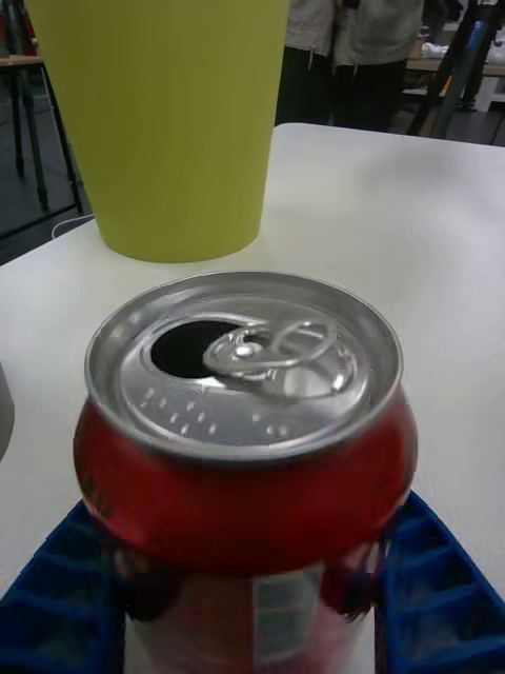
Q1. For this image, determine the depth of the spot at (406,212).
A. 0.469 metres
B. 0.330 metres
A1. A

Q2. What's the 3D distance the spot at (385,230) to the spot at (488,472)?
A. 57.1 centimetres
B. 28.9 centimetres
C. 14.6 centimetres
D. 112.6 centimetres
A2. B

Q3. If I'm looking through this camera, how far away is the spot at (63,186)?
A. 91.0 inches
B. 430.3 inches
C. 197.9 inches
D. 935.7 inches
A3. A

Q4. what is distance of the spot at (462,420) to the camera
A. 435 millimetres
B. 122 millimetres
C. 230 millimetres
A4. C

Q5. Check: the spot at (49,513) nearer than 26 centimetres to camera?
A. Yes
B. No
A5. A

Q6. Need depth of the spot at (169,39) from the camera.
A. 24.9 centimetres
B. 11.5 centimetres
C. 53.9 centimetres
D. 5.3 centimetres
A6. A

